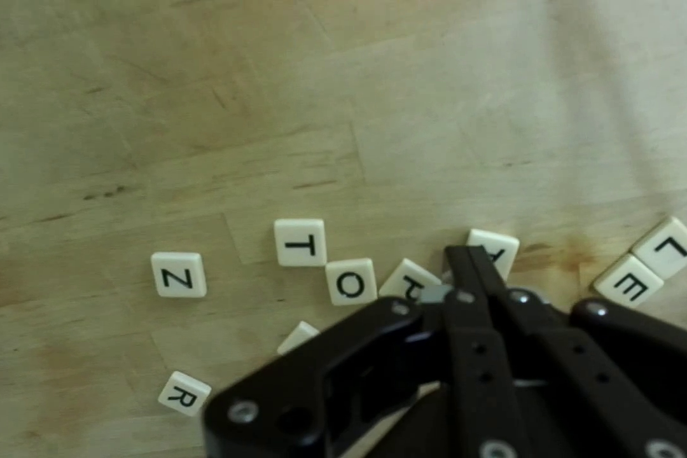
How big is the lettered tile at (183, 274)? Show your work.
Physical size ≈ 2.0 cm
Edges: (154, 274), (204, 274)
Apparent size = 204 − 154 = 50 px
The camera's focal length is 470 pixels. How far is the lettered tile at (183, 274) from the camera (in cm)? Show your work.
Distance = focal length × physical size ÷ apparent size = 470 × 2.0 ÷ 50 = 18.8 cm
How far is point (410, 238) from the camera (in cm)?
17.9
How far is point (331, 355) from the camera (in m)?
0.101
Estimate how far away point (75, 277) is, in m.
0.192
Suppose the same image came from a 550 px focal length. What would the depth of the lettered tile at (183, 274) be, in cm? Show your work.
Distance = focal length × physical size ÷ apparent size = 550 × 2.0 ÷ 50 = 22.0 cm
